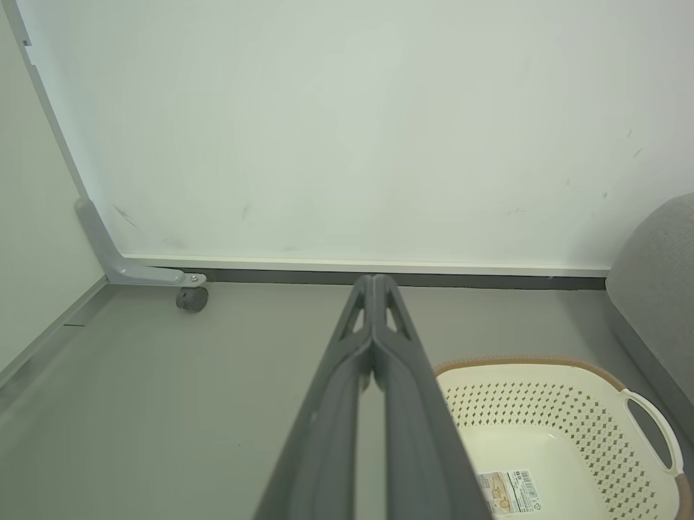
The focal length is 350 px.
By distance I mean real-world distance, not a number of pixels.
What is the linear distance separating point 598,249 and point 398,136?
53.4 cm

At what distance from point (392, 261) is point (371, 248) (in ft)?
0.201

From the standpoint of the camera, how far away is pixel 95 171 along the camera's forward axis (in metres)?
0.719

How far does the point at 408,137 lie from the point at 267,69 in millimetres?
270

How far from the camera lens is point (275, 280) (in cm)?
84.3

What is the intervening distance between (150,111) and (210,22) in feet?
0.629

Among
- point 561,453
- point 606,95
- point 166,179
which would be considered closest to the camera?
point 561,453

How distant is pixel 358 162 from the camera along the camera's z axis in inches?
27.02

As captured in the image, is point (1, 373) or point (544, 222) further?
point (544, 222)

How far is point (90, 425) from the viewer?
562mm

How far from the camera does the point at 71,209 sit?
2.191ft

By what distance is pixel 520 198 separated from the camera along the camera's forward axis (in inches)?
27.76

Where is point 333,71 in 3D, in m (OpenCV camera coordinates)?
(-0.021, -0.320, 0.606)

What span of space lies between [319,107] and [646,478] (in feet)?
2.420

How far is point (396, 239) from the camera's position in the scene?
77.3 cm

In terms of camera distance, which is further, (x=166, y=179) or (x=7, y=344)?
(x=166, y=179)

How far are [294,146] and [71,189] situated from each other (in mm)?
416

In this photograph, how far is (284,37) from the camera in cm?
58.3

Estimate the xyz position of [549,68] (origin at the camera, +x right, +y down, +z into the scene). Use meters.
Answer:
(0.348, -0.330, 0.578)

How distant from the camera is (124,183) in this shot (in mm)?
732

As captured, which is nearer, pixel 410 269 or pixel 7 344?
pixel 7 344

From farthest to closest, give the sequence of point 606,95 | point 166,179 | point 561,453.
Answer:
1. point 166,179
2. point 606,95
3. point 561,453

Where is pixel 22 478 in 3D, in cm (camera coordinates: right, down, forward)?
(-47.0, 31.7, 49.3)
